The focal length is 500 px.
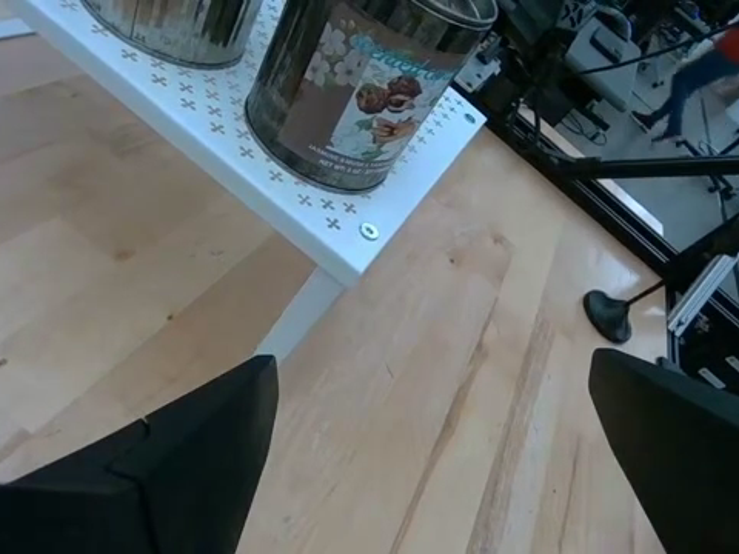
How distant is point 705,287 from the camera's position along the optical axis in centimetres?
63.4

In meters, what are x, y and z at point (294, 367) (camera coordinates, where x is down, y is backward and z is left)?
(0.058, -0.324, 0.048)

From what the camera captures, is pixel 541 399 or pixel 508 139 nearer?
pixel 541 399

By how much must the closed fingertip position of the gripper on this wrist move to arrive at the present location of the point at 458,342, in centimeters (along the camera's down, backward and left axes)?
(3.4, -30.6, -6.1)

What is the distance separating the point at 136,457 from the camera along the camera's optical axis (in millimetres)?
64

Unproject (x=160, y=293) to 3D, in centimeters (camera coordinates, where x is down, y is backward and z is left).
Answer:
(1.0, -30.7, 12.7)

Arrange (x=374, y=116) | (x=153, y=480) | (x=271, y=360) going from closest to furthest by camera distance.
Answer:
(x=153, y=480)
(x=271, y=360)
(x=374, y=116)

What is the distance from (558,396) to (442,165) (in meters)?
0.26

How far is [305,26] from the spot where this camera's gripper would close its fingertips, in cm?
13.9

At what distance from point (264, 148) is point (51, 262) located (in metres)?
0.16

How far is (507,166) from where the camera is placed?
2.152ft

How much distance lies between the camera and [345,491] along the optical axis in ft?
0.96

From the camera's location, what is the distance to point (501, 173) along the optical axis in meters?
0.64

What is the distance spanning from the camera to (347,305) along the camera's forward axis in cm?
37.8

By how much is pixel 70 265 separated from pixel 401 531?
0.25 metres

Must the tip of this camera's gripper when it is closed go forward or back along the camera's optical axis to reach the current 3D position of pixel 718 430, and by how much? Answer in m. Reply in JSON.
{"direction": "back", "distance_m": 0.041}

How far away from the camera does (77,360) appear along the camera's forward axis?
0.26 m

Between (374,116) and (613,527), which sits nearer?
(374,116)

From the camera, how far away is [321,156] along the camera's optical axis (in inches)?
8.28

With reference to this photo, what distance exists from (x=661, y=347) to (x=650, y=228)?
0.23 meters

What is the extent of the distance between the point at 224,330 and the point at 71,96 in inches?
8.20

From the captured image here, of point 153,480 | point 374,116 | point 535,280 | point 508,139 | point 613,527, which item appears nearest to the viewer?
point 153,480

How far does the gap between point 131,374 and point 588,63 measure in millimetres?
1013

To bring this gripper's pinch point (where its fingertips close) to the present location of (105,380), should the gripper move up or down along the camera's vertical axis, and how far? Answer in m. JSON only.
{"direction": "down", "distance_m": 0.034}

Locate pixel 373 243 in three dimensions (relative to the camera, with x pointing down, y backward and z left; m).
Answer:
(-0.015, -0.220, -0.002)

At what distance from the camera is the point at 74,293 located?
281 mm

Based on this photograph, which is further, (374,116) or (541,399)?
(541,399)
